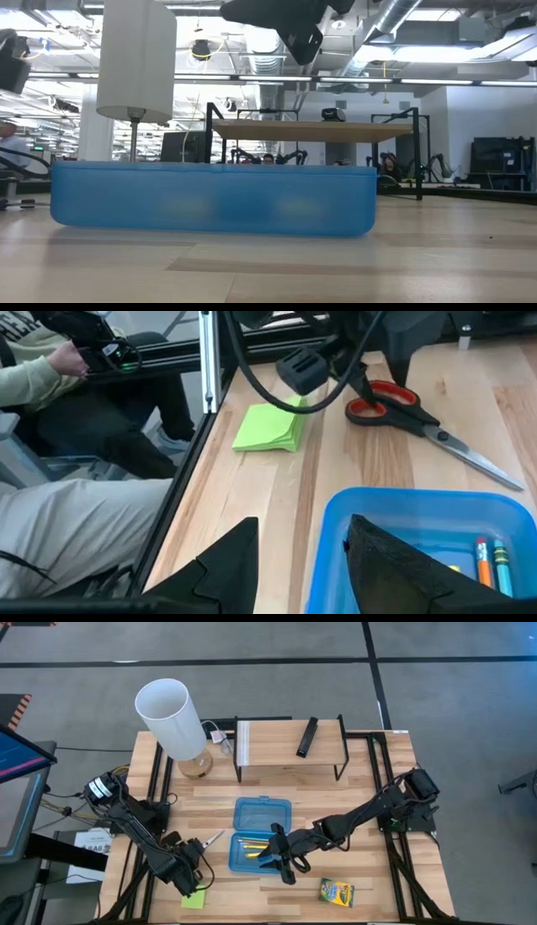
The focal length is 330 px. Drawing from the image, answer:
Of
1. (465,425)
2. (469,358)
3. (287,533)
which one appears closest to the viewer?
(287,533)

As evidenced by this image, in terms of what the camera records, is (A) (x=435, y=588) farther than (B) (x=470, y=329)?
No

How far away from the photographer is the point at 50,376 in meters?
0.988

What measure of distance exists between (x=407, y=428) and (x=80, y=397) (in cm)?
111.5

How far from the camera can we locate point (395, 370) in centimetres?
34.5

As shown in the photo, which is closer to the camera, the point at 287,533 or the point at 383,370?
the point at 287,533

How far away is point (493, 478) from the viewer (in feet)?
0.923

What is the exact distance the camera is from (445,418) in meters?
0.342

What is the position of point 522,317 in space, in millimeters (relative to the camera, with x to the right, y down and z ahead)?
(301, -171, 389)

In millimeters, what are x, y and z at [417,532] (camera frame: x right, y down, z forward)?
(120, 56, 262)

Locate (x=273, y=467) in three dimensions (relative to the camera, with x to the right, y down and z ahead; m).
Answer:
(0.005, 0.006, 0.355)

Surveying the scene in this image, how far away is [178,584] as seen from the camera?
62mm

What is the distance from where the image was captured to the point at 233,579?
6.5 centimetres

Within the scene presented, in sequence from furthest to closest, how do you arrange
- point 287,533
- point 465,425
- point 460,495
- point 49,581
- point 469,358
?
point 49,581 → point 469,358 → point 465,425 → point 287,533 → point 460,495

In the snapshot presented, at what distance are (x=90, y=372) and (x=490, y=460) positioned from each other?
605mm

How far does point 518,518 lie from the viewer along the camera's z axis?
22.1 cm

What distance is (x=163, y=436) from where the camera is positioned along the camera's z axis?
1446mm

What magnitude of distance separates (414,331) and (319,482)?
0.503 feet

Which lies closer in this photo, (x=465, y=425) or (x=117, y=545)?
(x=465, y=425)

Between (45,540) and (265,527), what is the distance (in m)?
0.580

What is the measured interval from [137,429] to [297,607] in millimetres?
1003

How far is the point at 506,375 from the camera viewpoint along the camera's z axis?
0.363 meters

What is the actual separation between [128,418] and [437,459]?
3.860 feet
